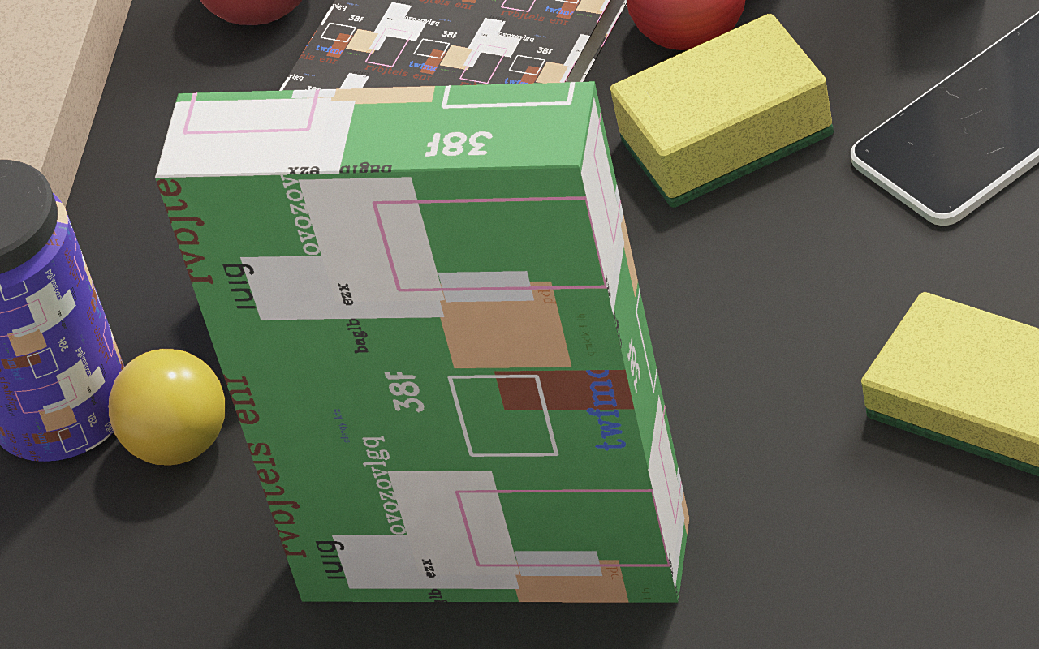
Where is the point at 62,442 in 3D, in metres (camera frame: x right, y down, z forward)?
(-0.224, 0.058, 1.814)

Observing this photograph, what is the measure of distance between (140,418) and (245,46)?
0.309m

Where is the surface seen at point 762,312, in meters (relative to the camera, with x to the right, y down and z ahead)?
(0.119, -0.006, 1.817)

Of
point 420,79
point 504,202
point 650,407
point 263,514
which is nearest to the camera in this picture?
point 504,202

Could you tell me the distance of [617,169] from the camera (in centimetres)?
190.1

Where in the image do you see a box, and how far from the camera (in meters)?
(433, 339), 1.587 meters

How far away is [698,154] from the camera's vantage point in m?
1.856

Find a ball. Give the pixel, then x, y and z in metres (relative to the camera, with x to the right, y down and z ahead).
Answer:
(166, 406), at (-0.169, 0.040, 1.775)

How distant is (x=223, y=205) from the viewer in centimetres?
154.1

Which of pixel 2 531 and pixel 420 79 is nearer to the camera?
pixel 2 531

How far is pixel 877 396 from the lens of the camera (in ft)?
5.712

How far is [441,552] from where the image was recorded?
1.699m

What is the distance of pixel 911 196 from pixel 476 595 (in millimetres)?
311

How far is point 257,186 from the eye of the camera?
152.9 cm

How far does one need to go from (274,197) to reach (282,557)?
0.929ft

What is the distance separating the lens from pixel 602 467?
1637 millimetres

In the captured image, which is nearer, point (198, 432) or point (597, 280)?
point (597, 280)

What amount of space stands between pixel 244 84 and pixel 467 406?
1.404ft

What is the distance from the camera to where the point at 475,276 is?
5.095 ft
